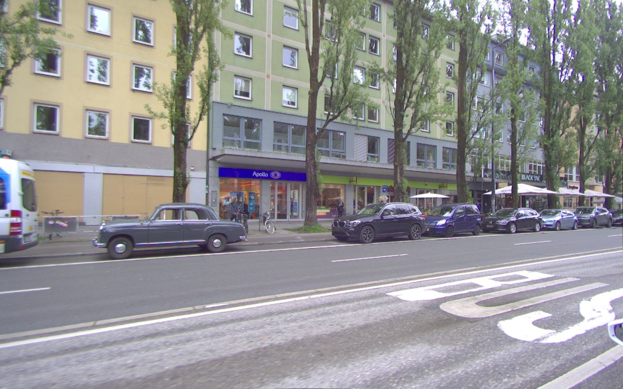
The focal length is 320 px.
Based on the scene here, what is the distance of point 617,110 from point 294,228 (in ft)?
147

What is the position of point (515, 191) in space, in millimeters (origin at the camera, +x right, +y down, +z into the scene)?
(21742, -580, 34504)

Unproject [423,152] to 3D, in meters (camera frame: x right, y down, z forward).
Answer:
(10.68, -4.18, 31.09)

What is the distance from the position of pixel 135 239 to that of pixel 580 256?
12.2 m

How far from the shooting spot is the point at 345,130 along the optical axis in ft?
86.5

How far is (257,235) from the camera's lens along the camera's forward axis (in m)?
14.4

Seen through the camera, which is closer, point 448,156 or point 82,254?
point 82,254

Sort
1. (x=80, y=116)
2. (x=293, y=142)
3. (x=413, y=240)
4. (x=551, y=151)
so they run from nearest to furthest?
(x=413, y=240)
(x=80, y=116)
(x=293, y=142)
(x=551, y=151)

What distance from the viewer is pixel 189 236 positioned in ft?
32.3

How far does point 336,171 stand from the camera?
25.8 meters

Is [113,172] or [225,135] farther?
[225,135]

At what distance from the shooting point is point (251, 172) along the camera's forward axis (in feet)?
72.7

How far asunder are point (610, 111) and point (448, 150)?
24008mm

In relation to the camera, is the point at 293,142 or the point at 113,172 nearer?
the point at 113,172

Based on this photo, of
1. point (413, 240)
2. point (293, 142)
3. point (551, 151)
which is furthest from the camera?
point (551, 151)

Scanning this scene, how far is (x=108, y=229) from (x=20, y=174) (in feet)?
7.77

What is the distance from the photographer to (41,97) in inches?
662

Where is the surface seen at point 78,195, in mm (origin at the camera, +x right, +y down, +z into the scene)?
(-12904, -55, 17490)

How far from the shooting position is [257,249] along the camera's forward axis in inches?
414

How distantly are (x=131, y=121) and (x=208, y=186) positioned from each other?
5.70m

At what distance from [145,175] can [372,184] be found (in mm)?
17416

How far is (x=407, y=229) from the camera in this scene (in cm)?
1433

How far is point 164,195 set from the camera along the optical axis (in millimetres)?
19616
